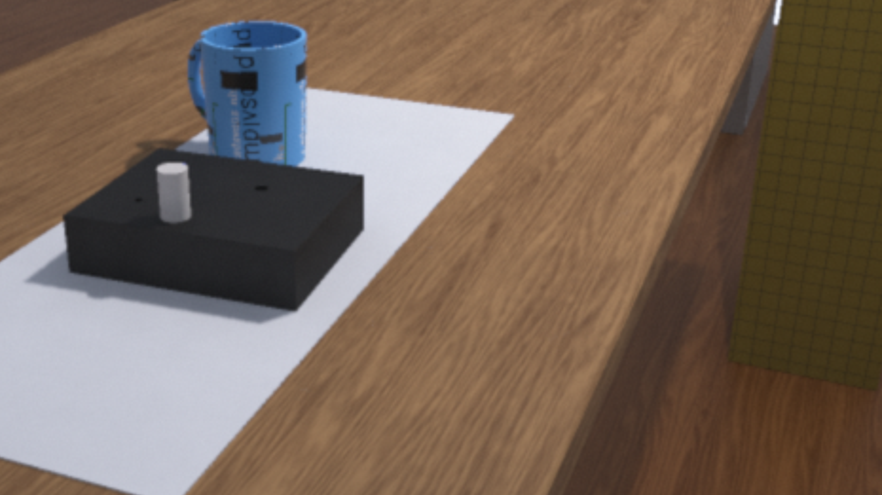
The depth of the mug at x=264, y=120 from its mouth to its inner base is 4in.
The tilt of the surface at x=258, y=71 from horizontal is 89 degrees.
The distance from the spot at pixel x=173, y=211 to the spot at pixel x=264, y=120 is 7in.
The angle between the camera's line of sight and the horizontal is 26 degrees.
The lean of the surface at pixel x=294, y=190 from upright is 90 degrees.
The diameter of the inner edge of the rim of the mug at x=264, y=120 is 3in.
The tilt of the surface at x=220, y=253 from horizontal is 90 degrees.
